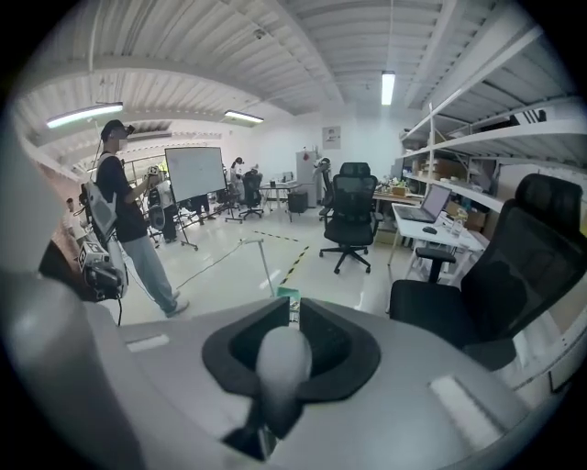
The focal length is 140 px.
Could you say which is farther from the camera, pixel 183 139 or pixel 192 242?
pixel 183 139

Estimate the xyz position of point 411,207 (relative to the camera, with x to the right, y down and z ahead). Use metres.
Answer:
(1.079, -0.228, 1.076)

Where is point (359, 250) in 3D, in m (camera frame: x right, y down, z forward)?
(0.834, 0.251, 1.747)

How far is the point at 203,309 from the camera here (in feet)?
3.607

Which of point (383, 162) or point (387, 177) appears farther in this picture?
point (383, 162)

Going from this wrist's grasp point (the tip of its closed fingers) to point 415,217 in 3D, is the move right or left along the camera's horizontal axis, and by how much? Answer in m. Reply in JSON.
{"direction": "right", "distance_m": 0.906}

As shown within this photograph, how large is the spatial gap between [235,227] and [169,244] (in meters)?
1.515

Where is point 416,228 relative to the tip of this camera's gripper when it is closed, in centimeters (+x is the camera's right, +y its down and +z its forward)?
(79.8, -7.4, 63.7)

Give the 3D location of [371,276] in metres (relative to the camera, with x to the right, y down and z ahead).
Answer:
(0.838, 0.505, 1.391)

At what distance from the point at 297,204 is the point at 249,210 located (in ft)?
4.188

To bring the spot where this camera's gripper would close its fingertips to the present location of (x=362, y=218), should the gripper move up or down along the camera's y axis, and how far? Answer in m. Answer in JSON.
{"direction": "up", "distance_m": 0.204}

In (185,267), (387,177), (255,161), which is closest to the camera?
(185,267)

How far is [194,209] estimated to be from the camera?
3.494 metres

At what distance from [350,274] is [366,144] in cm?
318.2

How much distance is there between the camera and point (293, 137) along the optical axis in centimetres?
366.7

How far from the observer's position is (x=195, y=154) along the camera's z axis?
2.026 metres

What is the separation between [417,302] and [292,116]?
15.942ft

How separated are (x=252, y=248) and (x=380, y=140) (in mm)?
3720

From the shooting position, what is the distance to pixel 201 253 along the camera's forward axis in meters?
1.999

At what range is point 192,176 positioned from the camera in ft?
6.718

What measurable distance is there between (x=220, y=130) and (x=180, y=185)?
423.7cm

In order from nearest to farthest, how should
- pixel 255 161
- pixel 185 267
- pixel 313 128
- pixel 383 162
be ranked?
1. pixel 185 267
2. pixel 383 162
3. pixel 313 128
4. pixel 255 161

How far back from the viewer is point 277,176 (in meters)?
3.582

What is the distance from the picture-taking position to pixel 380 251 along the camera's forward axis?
1789mm

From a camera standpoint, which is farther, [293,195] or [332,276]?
[293,195]

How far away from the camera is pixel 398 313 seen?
1.647ft

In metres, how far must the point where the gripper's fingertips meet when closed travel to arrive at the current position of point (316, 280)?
1.424
